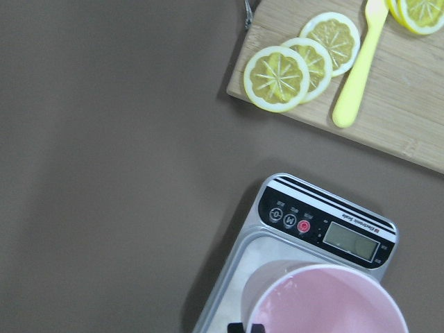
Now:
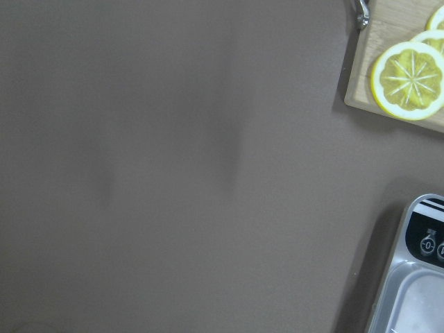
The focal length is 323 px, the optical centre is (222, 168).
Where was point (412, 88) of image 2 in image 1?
[276, 85]
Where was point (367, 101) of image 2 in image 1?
[239, 92]
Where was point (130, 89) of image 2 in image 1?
[46, 61]
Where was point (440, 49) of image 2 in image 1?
[306, 54]
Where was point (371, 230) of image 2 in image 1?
[239, 199]
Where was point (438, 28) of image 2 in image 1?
[307, 36]
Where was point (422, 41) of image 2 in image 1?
[290, 46]
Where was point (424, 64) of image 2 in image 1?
[288, 66]
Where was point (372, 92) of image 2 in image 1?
[243, 86]
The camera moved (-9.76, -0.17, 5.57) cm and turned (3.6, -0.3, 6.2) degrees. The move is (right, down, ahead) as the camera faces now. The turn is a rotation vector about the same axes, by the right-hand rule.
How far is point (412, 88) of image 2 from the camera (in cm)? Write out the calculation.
Match in image 1: (276, 85)
Lens distortion: small
Corrected for the turn = (276, 85) rotated by (-3.6, 0.3, -6.2) degrees = (269, 101)
Parallax in x = 269 − 412 = -143 px
Pixels from centre = 269 − 222 = 47 px
Depth = (focal length × move right − pixels from centre × move ahead) / parallax = (323 × (-9.76) − 47 × 5.57) / (-143) = (-3152.48 − 261.79) / (-143) = -3414.27 / (-143) = 23.9 cm
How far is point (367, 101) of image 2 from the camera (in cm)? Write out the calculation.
Match in image 1: (239, 92)
Lens distortion: small
Corrected for the turn = (239, 92) rotated by (-3.6, 0.3, -6.2) degrees = (233, 112)
Parallax in x = 233 − 367 = -134 px
Pixels from centre = 233 − 222 = 11 px
Depth = (focal length × move right − pixels from centre × move ahead) / parallax = (323 × (-9.76) − 11 × 5.57) / (-134) = (-3152.48 − 61.27) / (-134) = -3213.75 / (-134) = 24.0 cm
